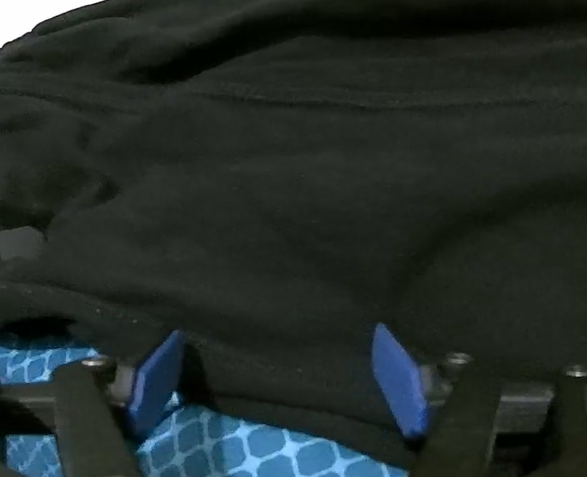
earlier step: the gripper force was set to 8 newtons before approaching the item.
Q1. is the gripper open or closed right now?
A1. it's open

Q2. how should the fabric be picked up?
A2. pinch the edge gently and lift slowly

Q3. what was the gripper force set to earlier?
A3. it was set to 8 newtons.

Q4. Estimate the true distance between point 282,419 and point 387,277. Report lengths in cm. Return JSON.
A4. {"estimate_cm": 4.5}

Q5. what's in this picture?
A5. a piece of black fabric, maybe a garment, lies over a blue patterned surface, with two blue-tipped gripper fingers at the bottom edge.

